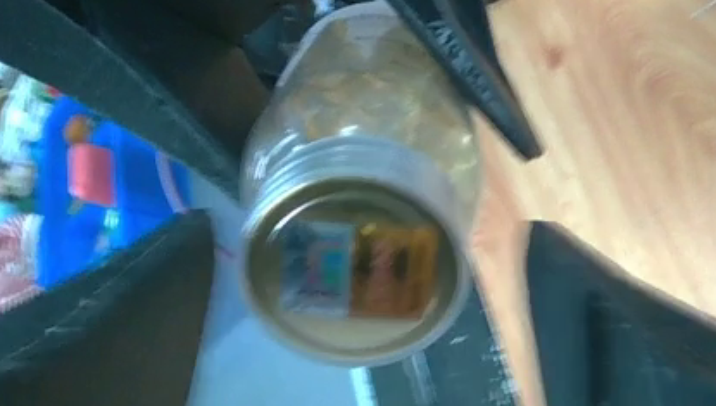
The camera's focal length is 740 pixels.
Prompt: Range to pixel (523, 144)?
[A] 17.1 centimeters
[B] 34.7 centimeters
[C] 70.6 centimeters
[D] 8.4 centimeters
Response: [A]

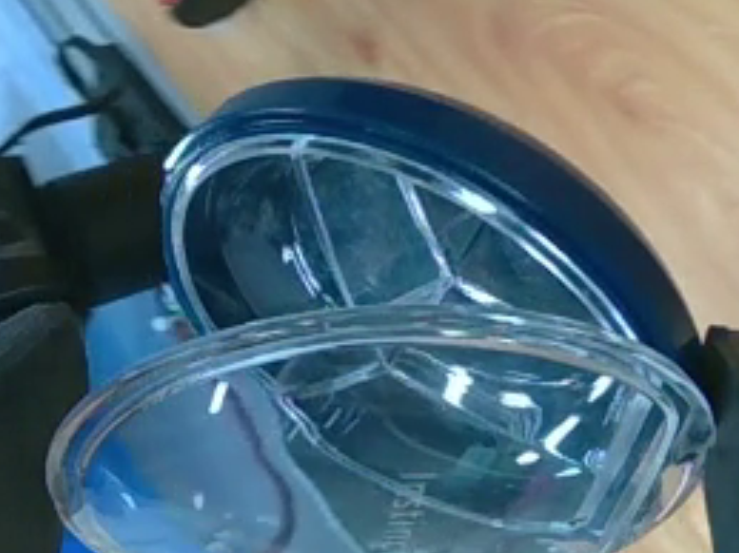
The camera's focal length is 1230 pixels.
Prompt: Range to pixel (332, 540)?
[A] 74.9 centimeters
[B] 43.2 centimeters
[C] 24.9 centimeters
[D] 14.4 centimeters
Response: [D]

